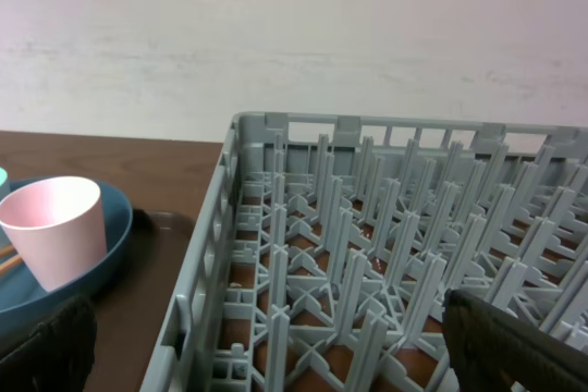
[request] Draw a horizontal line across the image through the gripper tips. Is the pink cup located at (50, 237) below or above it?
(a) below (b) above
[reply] b
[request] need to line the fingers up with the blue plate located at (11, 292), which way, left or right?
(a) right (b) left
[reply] b
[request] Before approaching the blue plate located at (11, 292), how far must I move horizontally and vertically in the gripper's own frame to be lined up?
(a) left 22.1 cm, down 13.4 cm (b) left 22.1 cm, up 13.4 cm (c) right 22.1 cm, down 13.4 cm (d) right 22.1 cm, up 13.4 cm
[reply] a
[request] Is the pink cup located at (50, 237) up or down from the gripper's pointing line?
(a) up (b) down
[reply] b
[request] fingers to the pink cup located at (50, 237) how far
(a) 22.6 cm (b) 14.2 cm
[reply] a
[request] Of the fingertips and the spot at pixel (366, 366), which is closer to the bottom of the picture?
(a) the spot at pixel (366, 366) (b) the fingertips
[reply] a
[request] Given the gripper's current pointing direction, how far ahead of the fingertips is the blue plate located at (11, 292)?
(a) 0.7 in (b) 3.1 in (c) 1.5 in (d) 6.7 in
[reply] d
